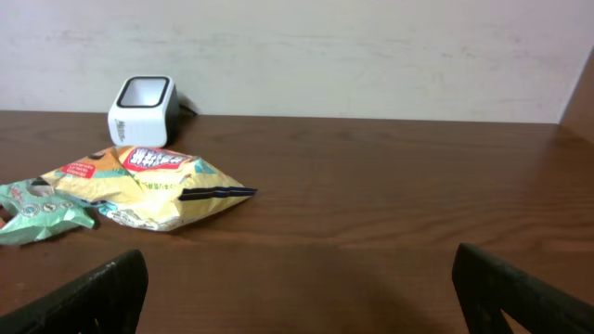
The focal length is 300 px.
<question>Figure out the length of the white-and-yellow plastic snack bag @ 155,188. Answer in cm.</question>
<answer>22.3</answer>
<question>How wide do my fingers need to spread to hold the white-and-yellow plastic snack bag @ 155,188? Answer in cm.</question>
<answer>9.4</answer>
